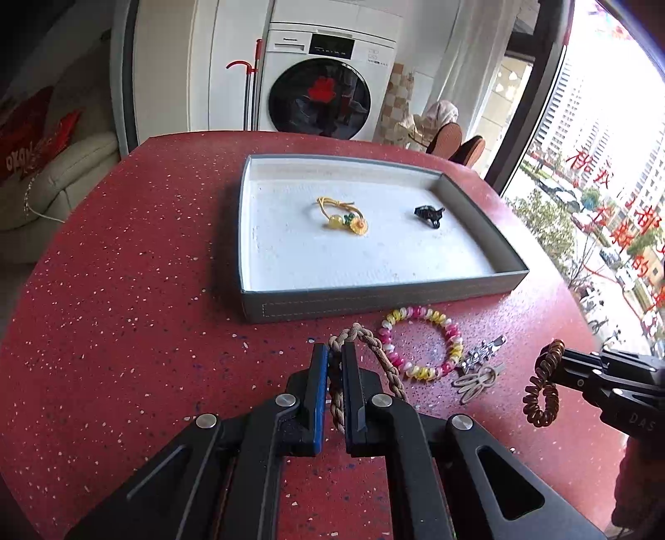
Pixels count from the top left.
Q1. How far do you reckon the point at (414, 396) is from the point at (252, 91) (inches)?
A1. Approx. 44.2 inches.

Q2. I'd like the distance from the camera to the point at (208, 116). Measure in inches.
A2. Approx. 38.4 inches.

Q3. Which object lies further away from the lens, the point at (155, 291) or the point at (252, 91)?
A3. The point at (252, 91).

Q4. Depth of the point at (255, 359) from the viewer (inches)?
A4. Approx. 6.3 inches.

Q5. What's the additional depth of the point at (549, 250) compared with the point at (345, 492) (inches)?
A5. Approx. 117.5 inches.

